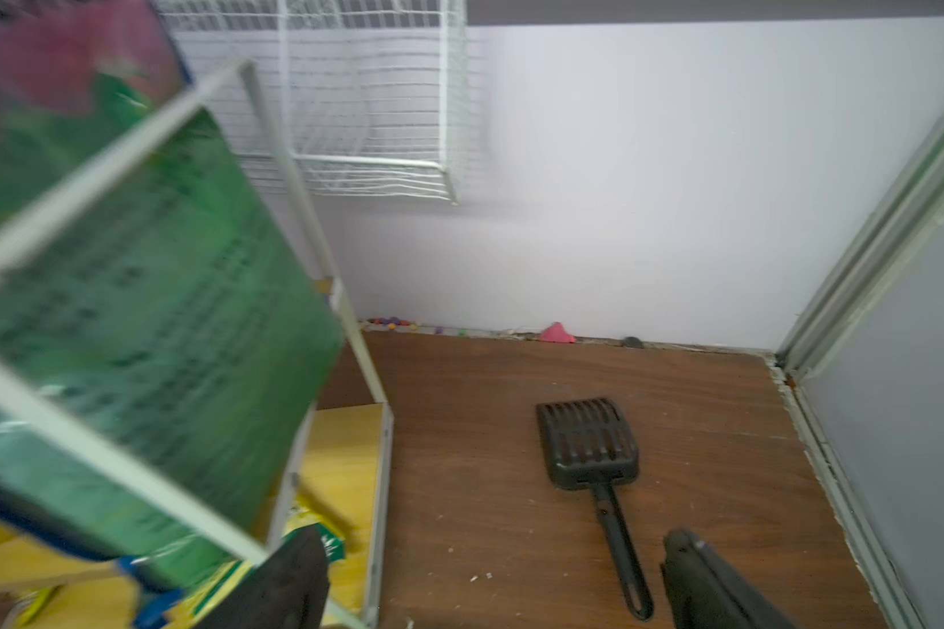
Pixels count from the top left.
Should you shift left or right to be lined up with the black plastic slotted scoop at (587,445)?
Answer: Right.
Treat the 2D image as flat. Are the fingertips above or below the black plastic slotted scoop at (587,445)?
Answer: Below.
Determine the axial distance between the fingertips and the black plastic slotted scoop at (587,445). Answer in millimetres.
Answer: Roughly 258 mm.
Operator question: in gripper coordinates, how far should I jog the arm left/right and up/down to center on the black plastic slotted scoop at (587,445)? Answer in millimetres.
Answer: 100 mm to the right and 195 mm down.
